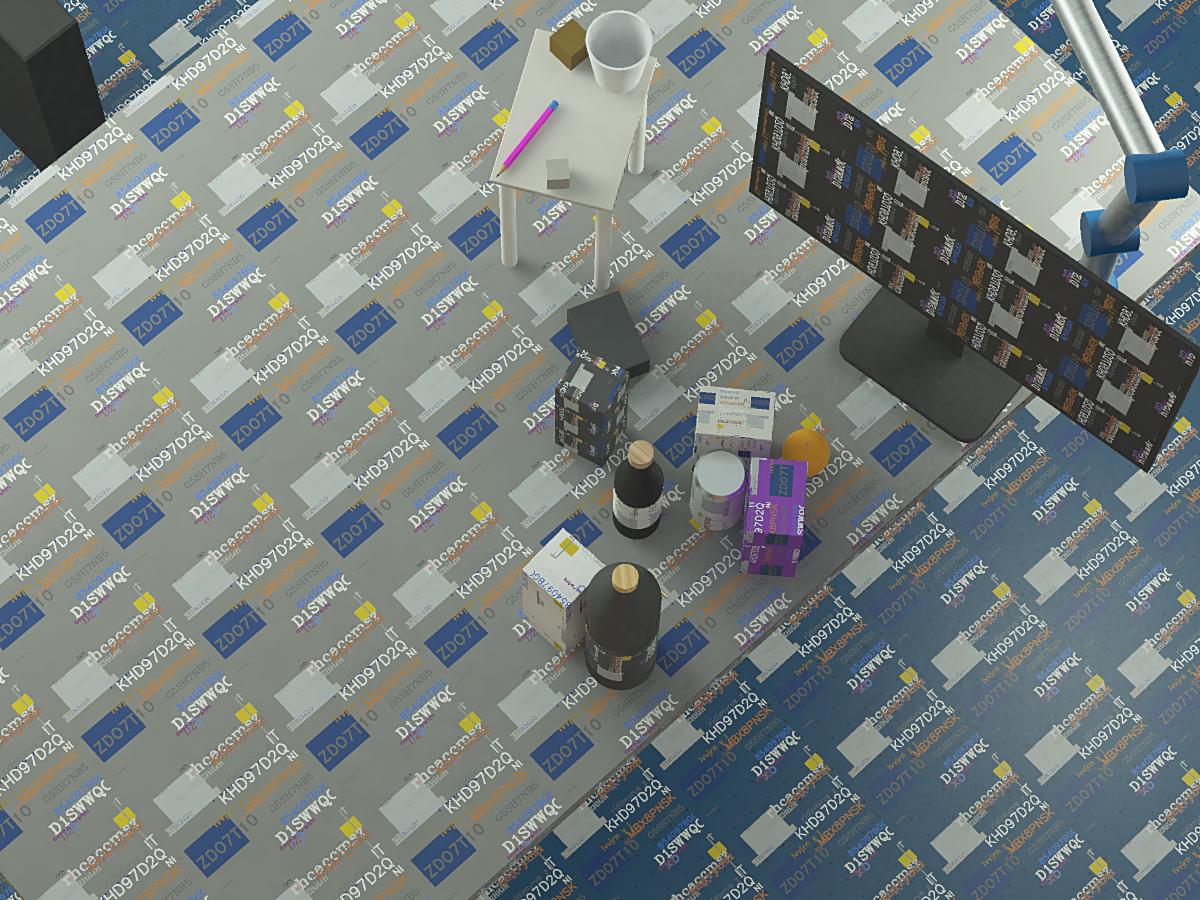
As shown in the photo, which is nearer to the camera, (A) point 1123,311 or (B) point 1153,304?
(A) point 1123,311

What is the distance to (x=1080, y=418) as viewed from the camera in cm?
404.7

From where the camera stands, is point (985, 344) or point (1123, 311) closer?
point (1123, 311)

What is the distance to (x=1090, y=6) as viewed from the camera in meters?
3.841

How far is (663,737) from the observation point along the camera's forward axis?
4.952 m

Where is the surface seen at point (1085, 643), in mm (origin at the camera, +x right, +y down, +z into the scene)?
(741, 295, 5012)

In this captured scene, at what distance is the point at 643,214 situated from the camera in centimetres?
424.8

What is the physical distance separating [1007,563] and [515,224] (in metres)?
1.282

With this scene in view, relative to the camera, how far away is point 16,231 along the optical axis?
422.9 cm

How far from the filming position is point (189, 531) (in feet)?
13.414

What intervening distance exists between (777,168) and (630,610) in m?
0.626

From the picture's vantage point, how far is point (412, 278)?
421.3cm

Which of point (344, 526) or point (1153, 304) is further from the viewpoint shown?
point (1153, 304)

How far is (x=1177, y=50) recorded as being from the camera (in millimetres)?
5370

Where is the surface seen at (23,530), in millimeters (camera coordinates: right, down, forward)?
(-717, 100, 4086)

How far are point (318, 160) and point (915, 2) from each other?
32.26 inches

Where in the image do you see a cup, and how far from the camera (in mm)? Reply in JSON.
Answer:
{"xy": [618, 49], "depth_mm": 4009}

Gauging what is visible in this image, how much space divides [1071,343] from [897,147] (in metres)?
0.328

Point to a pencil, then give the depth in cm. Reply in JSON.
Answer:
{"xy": [528, 136], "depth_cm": 397.0}
